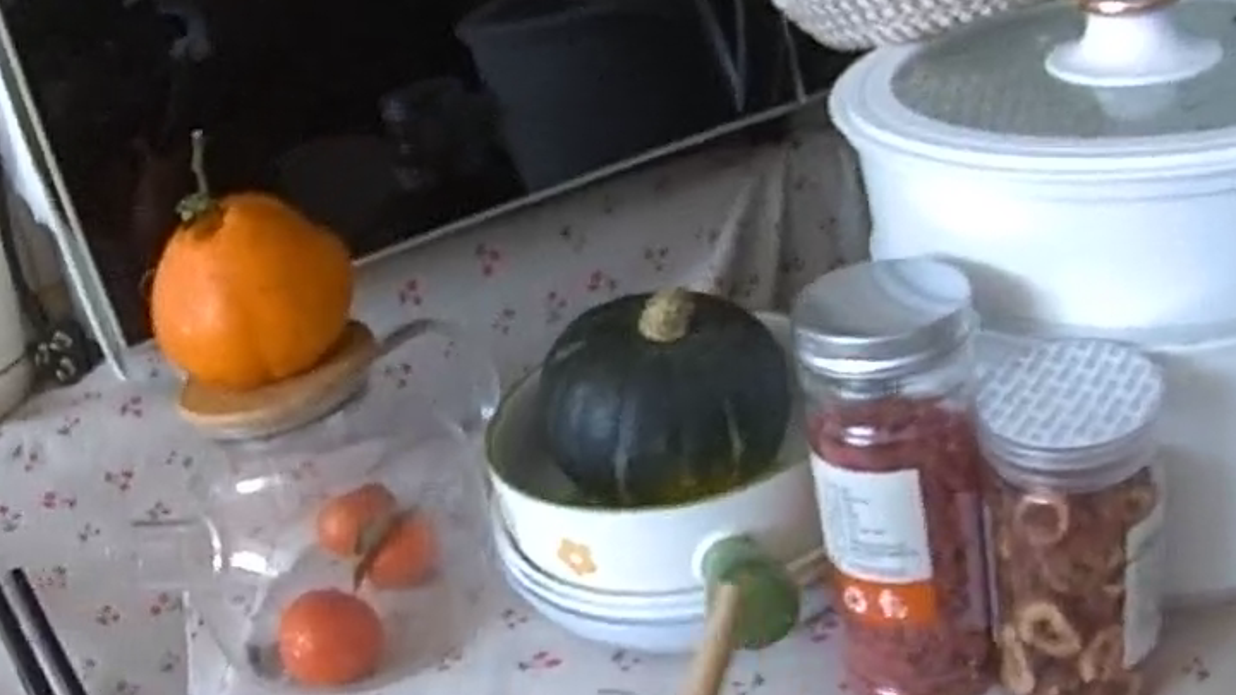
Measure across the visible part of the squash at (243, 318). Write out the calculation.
Physical size ≈ 7.5 cm
Opposite edges: (221, 388), (281, 202)
Size in the image = √((281 − 221)² + (388 − 202)²) = 195 px
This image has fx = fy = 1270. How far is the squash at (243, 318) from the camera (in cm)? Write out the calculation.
Depth = focal length × physical size / size in the image = 1270 × 7.5 / 195 = 48.8 cm
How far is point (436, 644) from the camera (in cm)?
52.5
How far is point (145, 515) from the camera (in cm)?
66.1
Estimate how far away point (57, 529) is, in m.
0.648
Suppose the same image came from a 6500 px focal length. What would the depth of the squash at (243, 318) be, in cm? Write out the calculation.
Depth = focal length × physical size / size in the image = 6500 × 7.5 / 195 = 250.0 cm
